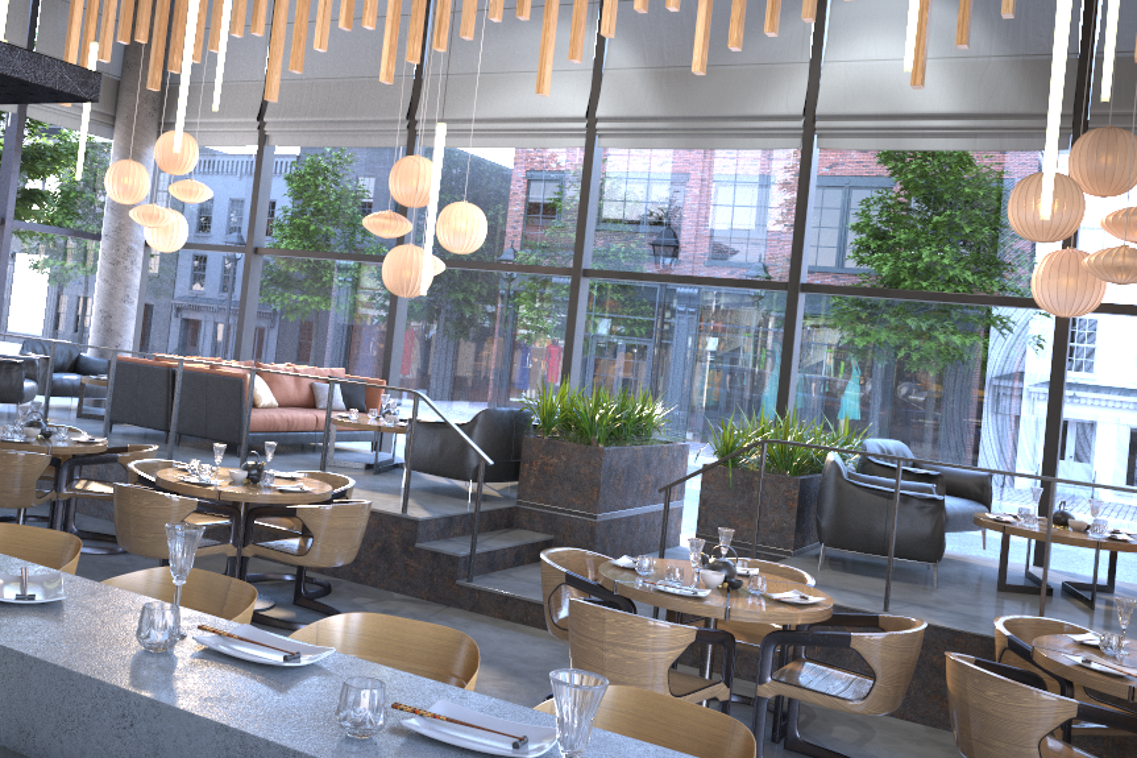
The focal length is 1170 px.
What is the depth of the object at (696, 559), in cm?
535.5
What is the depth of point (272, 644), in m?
2.353
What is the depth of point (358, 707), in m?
1.905
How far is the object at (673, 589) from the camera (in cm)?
524.4
